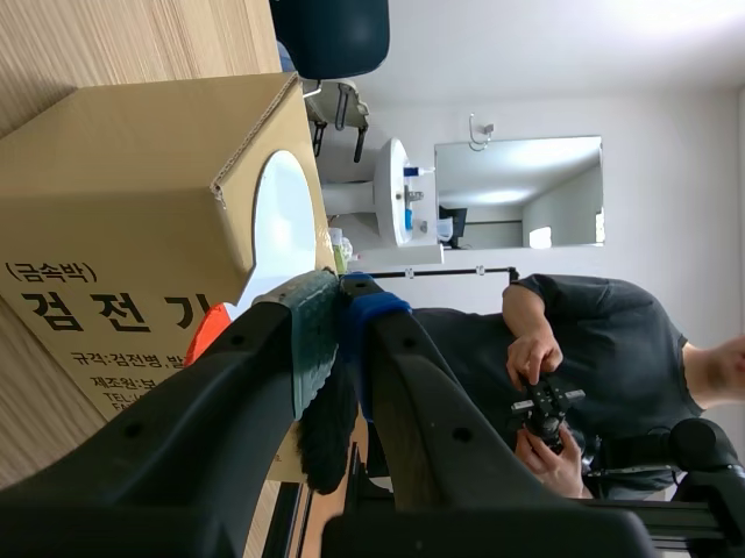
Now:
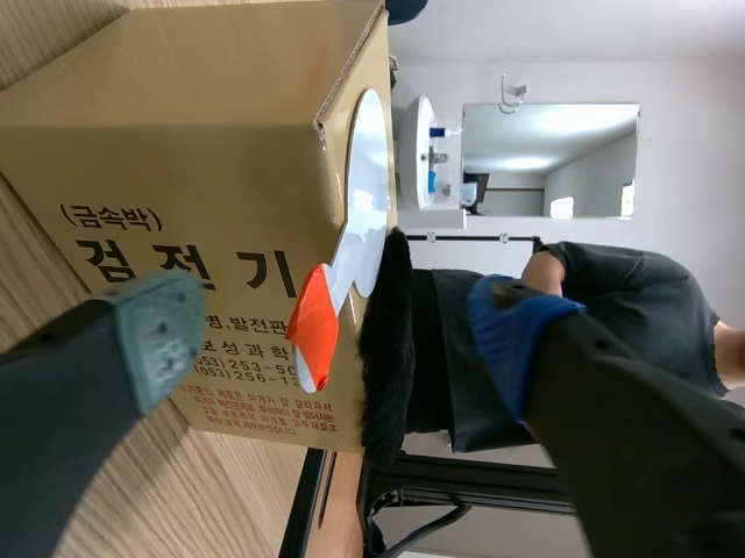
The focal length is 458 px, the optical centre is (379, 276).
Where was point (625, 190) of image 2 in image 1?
[597, 218]
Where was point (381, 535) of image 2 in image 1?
out of view
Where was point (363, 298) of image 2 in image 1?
hidden
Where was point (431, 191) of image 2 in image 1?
[408, 228]
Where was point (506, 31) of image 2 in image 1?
[471, 75]
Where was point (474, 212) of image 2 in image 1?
[454, 246]
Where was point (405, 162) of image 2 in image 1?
[381, 201]
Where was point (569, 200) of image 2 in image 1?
[547, 230]
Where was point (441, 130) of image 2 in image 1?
[415, 170]
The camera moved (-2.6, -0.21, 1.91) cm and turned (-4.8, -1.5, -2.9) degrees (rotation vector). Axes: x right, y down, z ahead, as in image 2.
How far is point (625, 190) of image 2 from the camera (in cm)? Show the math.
In image 1: (597, 218)
Lens distortion: small
Corrected for the turn = (597, 218) rotated by (4.8, 1.5, 2.9) degrees = (619, 189)
Parallax in x = 619 - 625 = -6 px, too small to triangulate
Depth ~ 219.8 cm
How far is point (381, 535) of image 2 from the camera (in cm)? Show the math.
In image 1: out of view, so can't triangulate
Depth ~ 86.2 cm
